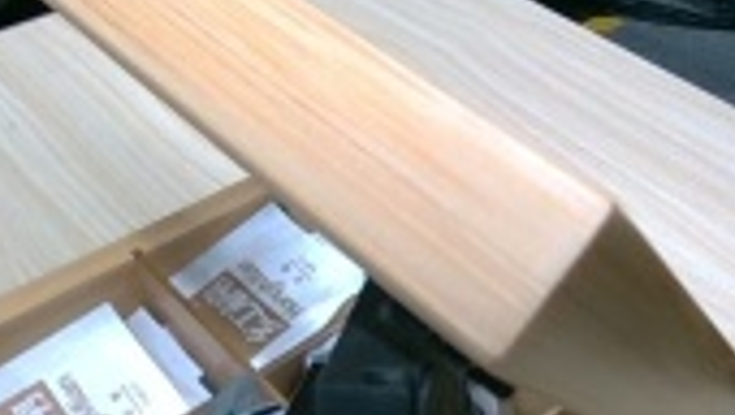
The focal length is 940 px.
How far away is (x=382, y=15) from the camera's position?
1.938 ft

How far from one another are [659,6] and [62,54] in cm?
142.7

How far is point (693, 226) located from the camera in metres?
0.435

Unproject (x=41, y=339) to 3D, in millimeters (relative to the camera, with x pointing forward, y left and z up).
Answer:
(321, 101, -42)

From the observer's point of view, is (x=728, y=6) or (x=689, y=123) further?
(x=728, y=6)

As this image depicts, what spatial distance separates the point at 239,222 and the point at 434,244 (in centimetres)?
28.6

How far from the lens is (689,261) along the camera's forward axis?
0.416 metres

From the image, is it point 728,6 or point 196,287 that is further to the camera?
point 728,6

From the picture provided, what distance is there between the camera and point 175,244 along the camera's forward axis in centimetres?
33.6

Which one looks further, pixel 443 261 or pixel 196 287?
pixel 196 287

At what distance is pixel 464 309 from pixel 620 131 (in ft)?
1.480

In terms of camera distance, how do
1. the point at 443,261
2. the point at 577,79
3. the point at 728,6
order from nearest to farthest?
the point at 443,261 → the point at 577,79 → the point at 728,6

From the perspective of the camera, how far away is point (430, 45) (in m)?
0.564

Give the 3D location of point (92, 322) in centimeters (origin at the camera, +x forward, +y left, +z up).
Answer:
(32.7, 8.7, -3.8)

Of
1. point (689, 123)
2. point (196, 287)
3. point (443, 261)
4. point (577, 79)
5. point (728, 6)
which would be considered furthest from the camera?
point (728, 6)

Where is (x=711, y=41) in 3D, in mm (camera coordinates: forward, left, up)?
(1721, -655, 320)

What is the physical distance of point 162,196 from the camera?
1.536 feet

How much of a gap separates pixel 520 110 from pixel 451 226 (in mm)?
453

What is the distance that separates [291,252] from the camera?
338 mm

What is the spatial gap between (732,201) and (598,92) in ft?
0.354

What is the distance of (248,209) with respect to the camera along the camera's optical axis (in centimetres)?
35.0

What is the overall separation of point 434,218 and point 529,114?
0.450 m

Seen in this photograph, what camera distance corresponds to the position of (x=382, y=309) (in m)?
0.084
